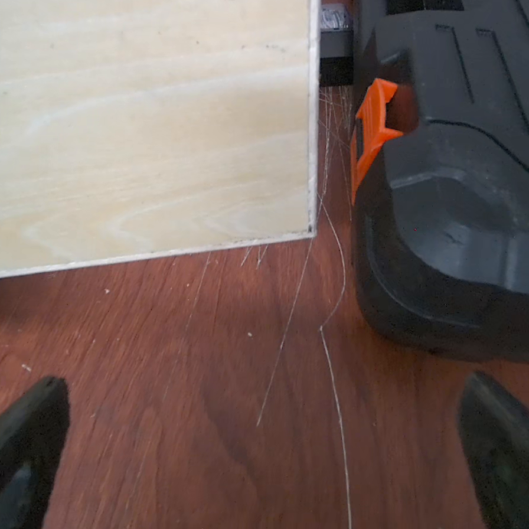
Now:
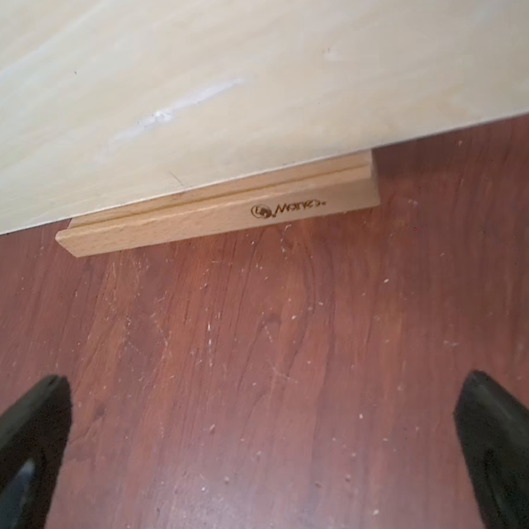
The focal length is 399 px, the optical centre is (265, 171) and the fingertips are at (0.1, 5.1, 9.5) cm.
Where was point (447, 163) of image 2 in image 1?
[84, 315]
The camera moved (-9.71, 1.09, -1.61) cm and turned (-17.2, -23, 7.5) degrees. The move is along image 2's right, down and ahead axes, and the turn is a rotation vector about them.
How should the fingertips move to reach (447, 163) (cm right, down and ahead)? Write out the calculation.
Same point in image 1: (84, 315)
Lens distortion: small
Corrected for the turn = (84, 315) rotated by (17.2, 23, -7.5) degrees = (271, 192)
Shift in x = 271 - 447 = -176 px
Pixels from centre = 271 - 265 = 6 px
Depth = (focal length * move right - pixels from centre * move ahead) / shift = (399 * (-9.71) - 6 * (-1.61)) / (-176) = (-3874.29 - (-9.66)) / (-176) = -3864.63 / (-176) = 22.0 cm
Right of the camera = (x - centre x) * depth / focal length = (447 - 265) * 22.0 / 399 = 10.0 cm
Down from the camera = (y - centre y) * depth / focal length = (163 - 171) * 22.0 / 399 = -0.4 cm
From the fingertips = (right, down, depth) - fingertips = (10.0, -0.4, 22.0) - (0.1, 5.1, 9.5) = (9.9, -5.5, 12.5) cm
Would the fingertips close on that exact spot? no
